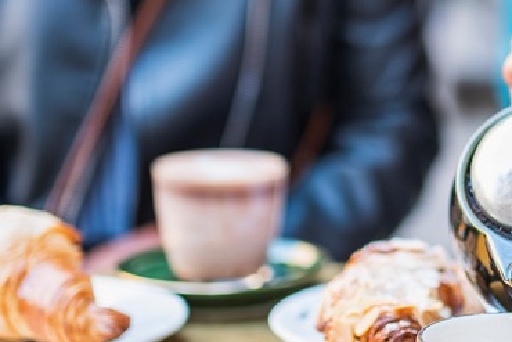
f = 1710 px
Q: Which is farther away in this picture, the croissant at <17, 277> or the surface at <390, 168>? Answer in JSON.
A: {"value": "surface at <390, 168>"}
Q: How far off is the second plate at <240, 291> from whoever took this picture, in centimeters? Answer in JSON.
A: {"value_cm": 111.3}
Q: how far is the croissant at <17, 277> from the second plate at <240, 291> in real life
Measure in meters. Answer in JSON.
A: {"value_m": 0.167}
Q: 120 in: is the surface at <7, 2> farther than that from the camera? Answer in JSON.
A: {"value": false}
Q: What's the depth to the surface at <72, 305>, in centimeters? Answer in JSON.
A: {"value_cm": 99.8}
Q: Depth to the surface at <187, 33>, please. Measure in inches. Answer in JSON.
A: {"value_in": 60.5}
